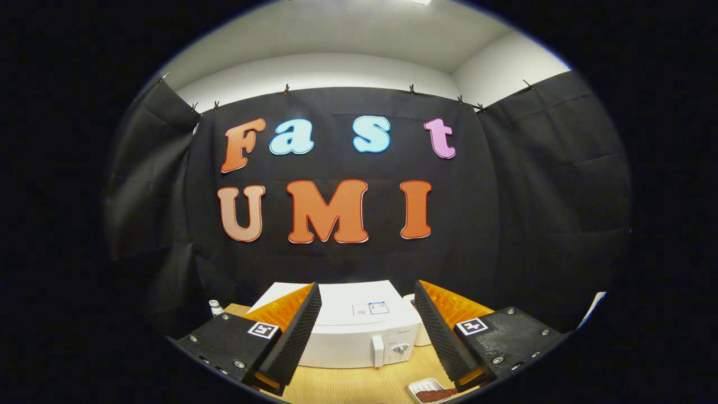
The z-distance from the camera to point (321, 333) is 28.9 centimetres.
The camera's distance to point (414, 147) comes out to 83.0 centimetres.
Comparing how far point (401, 344) and point (224, 144) are from the camera, the nearer is point (401, 344).
As far as I can tell, point (346, 112) is 80.5 centimetres from the camera.
